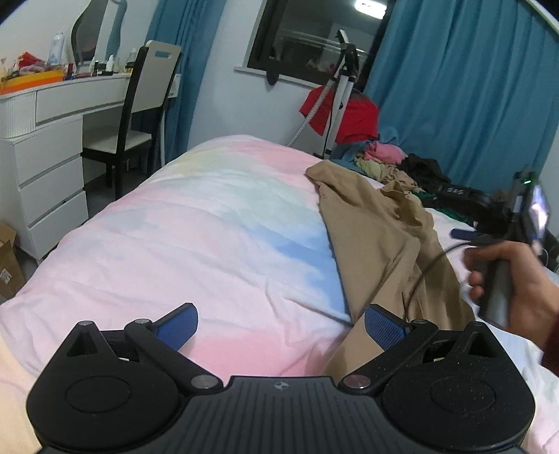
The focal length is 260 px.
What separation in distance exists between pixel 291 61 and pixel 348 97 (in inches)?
25.41

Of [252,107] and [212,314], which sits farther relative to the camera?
[252,107]

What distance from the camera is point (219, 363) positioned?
0.176 meters

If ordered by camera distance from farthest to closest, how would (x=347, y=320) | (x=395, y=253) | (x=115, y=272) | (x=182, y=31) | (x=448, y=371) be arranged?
(x=182, y=31) → (x=395, y=253) → (x=347, y=320) → (x=115, y=272) → (x=448, y=371)

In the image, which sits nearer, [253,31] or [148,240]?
[148,240]

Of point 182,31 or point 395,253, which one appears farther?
point 182,31

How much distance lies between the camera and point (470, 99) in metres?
1.137

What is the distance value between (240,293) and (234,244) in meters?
0.069

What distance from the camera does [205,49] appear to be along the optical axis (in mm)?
1281

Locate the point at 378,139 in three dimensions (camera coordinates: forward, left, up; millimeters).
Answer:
(1315, -535, 597)

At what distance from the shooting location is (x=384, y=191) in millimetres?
470

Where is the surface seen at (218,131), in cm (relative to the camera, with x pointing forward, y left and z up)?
(160.9, 44.1, 76.6)

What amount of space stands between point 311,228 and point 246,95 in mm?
1479

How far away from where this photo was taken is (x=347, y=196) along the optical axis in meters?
0.432

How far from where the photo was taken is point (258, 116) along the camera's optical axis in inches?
59.95

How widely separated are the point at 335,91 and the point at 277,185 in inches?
29.74

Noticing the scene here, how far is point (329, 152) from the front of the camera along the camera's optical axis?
1228 millimetres

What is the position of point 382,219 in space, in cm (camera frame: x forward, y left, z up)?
(39.6, -15.7, 4.2)

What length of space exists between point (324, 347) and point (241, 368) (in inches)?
3.01

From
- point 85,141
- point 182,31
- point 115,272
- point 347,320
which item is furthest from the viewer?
point 182,31

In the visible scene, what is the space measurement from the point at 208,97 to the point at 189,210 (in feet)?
5.142

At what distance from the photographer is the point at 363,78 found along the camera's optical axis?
1348mm

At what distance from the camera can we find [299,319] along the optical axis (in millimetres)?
230
